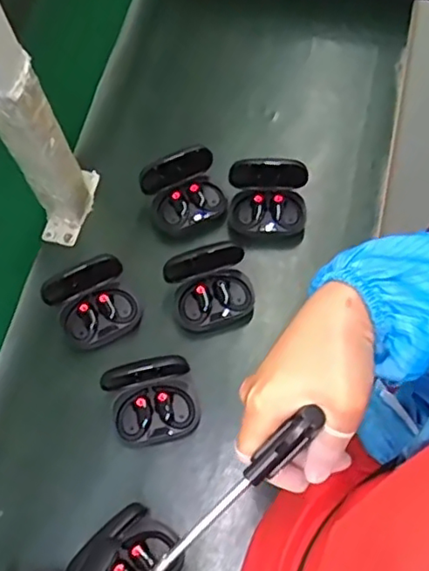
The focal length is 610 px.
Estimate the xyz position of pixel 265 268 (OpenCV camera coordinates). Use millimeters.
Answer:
(59, -19, 698)

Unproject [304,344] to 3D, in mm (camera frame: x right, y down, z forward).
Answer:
(51, 34, 343)

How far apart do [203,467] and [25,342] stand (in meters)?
0.24

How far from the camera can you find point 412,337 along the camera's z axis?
338 mm

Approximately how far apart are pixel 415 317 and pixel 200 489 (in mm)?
345

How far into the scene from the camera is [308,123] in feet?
2.54

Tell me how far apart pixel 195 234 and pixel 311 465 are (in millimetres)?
411

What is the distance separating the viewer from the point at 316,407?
13.00 inches

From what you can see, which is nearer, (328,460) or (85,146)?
(328,460)

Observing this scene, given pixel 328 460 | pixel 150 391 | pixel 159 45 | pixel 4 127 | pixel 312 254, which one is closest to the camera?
pixel 328 460

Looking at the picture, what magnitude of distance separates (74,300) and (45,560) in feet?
0.87

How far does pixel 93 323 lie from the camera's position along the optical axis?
65.0 centimetres

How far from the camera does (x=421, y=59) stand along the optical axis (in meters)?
1.57

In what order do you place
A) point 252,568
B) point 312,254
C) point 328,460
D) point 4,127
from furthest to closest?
point 312,254 > point 4,127 > point 252,568 > point 328,460

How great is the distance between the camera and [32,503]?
61.9 cm

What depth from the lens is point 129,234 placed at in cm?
72.6

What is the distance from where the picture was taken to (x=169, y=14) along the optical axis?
80.3 centimetres

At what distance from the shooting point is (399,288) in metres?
0.35

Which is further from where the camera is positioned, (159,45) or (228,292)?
(159,45)

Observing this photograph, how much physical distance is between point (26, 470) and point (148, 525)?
0.465ft

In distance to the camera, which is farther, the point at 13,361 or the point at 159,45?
the point at 159,45

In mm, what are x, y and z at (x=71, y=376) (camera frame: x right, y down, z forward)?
(-154, 99, 659)

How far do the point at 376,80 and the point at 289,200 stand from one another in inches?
8.85
